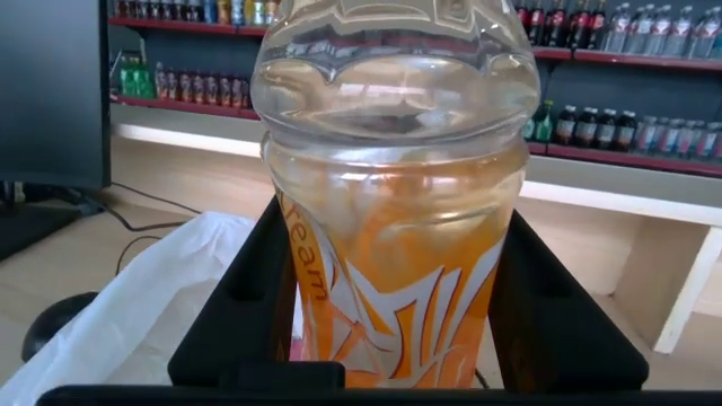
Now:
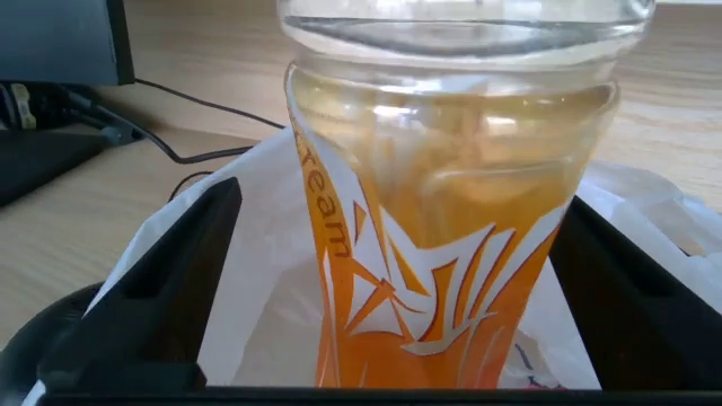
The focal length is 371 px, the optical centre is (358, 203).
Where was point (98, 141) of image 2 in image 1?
[72, 213]
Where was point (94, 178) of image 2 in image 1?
[69, 238]
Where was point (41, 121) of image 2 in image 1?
[29, 197]
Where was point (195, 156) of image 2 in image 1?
[142, 226]
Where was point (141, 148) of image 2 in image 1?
[104, 218]
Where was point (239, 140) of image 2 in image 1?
[177, 216]
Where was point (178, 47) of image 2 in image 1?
[138, 155]
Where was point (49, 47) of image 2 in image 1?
[63, 167]
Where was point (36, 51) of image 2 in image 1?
[55, 168]
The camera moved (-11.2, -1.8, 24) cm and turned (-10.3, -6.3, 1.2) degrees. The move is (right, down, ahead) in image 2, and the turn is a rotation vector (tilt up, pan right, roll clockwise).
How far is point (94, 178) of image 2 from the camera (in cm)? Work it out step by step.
In image 1: (69, 238)
Lens distortion: small
Corrected for the turn = (69, 238) rotated by (10.3, 6.3, -1.2) degrees = (130, 176)
Disparity in x = 130 - 94 = 36 px
Pixels from centre = 130 - 358 = -228 px
Depth = (focal length × move right - pixels from centre × move ahead) / disparity = (371 × (-11.2) - (-228) × 24) / 36 = (-4155.2 - (-5472)) / 36 = 1316.8 / 36 = 36.6 cm
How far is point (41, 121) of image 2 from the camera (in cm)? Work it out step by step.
In image 1: (29, 197)
Lens distortion: small
Corrected for the turn = (29, 197) rotated by (10.3, 6.3, -1.2) degrees = (90, 139)
Disparity in x = 90 - 41 = 49 px
Pixels from centre = 90 - 358 = -268 px
Depth = (focal length × move right - pixels from centre × move ahead) / disparity = (371 × (-11.2) - (-268) × 24) / 49 = (-4155.2 - (-6432)) / 49 = 2276.8 / 49 = 46.5 cm
